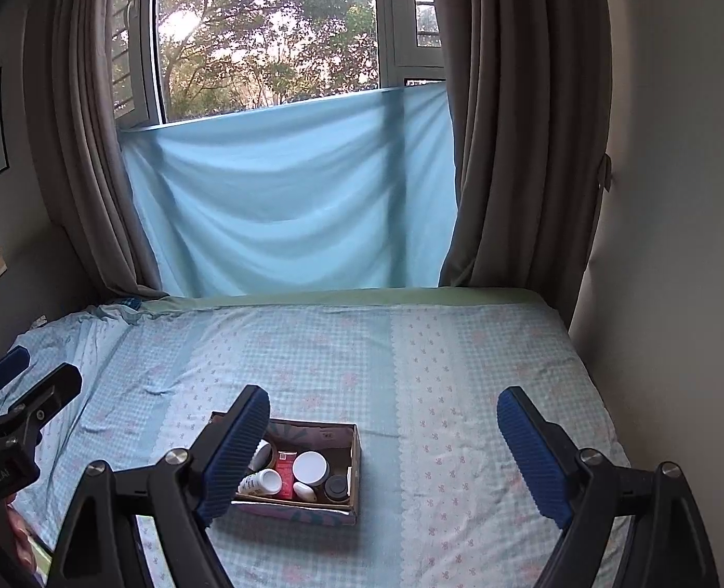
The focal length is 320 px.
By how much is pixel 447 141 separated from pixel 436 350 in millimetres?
663

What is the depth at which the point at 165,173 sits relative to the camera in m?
1.014

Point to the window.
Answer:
(266, 28)

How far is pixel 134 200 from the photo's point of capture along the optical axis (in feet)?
3.335

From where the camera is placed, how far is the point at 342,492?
1.600 ft

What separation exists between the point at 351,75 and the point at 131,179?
93.0 cm

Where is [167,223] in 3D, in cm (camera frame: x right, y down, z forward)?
(-82.5, -30.3, 114.7)

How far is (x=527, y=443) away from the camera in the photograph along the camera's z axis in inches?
3.37

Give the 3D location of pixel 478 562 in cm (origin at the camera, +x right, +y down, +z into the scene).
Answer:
(19.4, 46.2, 37.4)

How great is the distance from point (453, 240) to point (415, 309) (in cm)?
24.6

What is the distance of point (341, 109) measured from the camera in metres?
0.888

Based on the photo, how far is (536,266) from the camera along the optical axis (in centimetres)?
95.8

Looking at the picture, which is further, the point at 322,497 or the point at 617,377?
the point at 617,377

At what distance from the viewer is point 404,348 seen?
2.665 feet

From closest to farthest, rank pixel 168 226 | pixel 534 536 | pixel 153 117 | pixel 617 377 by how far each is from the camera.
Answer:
pixel 534 536, pixel 617 377, pixel 153 117, pixel 168 226

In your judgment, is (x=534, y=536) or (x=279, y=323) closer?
(x=534, y=536)

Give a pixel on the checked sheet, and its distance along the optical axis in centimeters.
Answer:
[328,355], 81.6 centimeters

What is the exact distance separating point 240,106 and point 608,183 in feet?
3.943

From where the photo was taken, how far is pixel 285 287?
4.242 ft
